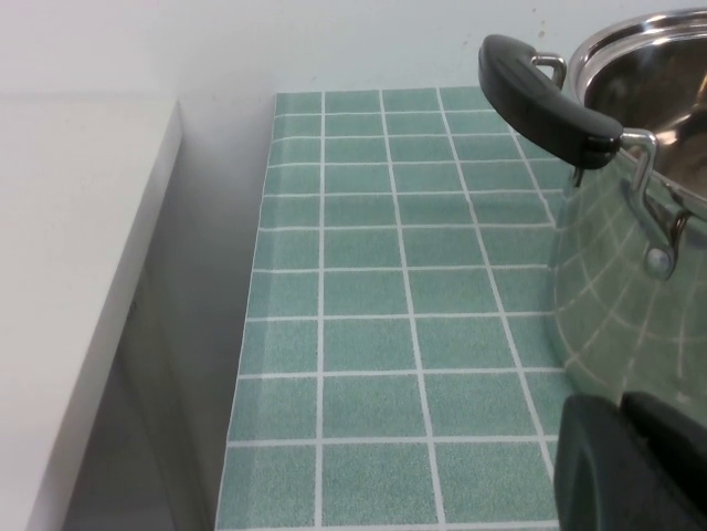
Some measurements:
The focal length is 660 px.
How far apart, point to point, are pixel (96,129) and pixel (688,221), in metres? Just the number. 0.438
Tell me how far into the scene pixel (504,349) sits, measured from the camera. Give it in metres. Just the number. 0.333
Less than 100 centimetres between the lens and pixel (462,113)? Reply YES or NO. YES.
